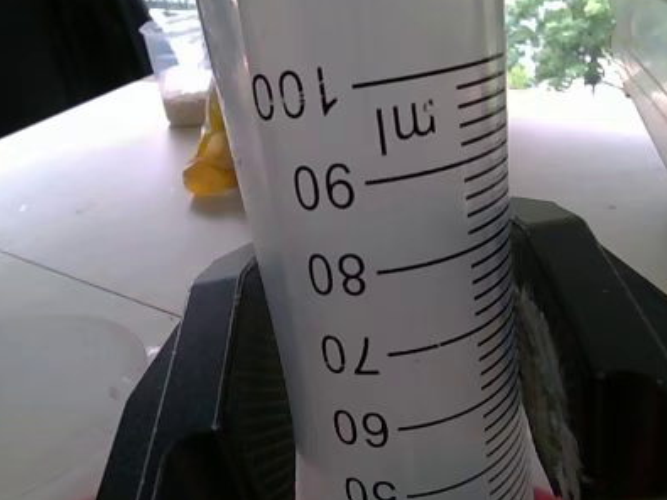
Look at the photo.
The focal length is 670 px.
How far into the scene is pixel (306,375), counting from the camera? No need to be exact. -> About 83 millimeters
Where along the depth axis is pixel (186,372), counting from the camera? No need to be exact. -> About 70 millimeters
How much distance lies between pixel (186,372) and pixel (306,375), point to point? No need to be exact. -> About 18 millimeters
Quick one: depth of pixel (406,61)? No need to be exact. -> About 69 millimeters
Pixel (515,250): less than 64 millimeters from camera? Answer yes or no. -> No
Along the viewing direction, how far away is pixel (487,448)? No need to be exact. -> About 88 millimeters
